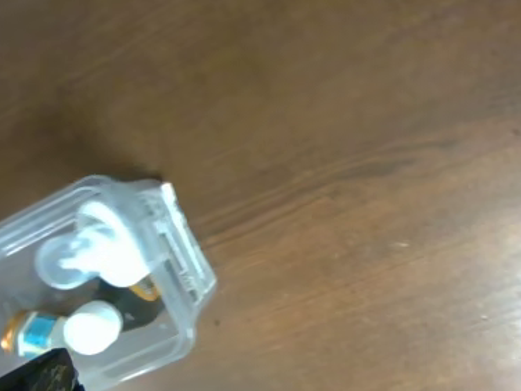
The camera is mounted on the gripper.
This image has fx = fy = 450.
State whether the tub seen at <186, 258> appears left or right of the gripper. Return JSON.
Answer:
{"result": "left"}
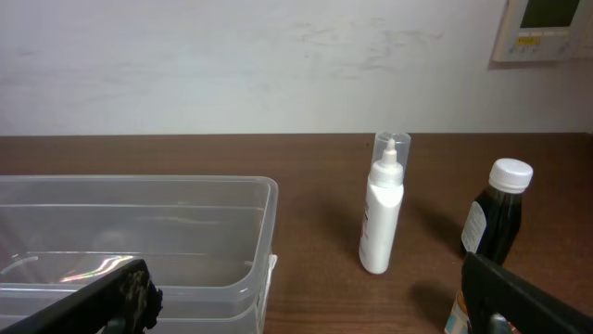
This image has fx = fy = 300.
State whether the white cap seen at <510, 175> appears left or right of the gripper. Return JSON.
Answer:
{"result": "right"}
